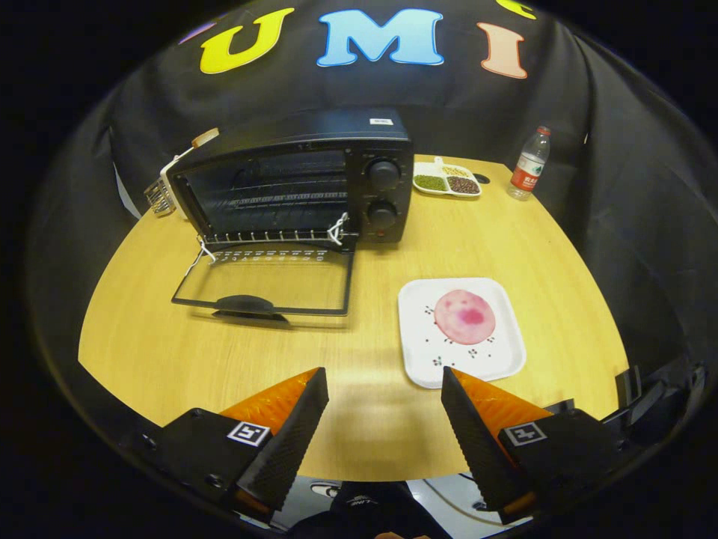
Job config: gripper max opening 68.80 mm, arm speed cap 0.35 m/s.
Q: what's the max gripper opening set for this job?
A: The max gripper opening is 68.80 mm.
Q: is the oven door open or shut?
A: Open, folded down
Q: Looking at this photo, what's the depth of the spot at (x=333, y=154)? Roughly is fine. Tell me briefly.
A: 24 centimetres, roughly.
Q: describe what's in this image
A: A two-jawed gripper with orange fingers faces a wooden table holding a black toaster oven, white dishes and a bottle, with black curtains and colorful letters behind.
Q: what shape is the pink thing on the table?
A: Round and flat
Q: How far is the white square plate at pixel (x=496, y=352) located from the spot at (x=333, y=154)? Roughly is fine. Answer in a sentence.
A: That's roughly 33 centimetres.
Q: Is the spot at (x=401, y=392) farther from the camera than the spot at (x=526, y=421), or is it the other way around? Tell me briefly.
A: Looks like the spot at (x=401, y=392).
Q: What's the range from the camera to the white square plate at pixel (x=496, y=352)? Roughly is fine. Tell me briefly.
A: Depth: 24 centimetres.
